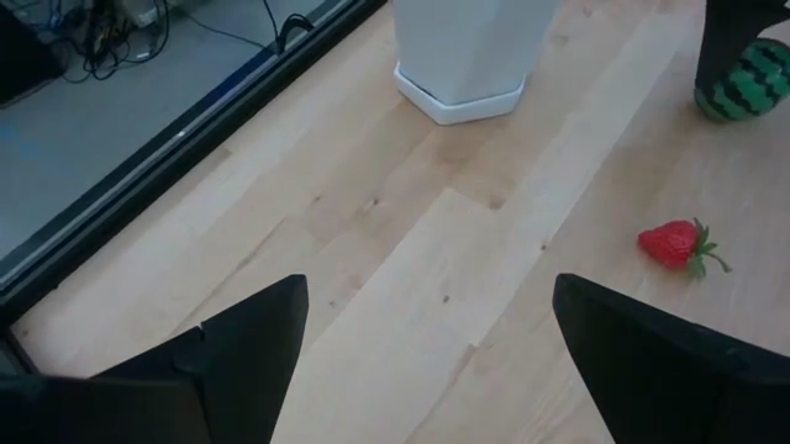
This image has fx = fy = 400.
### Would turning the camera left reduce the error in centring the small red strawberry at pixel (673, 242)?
no

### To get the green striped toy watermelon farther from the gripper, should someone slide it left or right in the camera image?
right

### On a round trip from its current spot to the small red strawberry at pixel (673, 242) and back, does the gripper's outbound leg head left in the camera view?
no

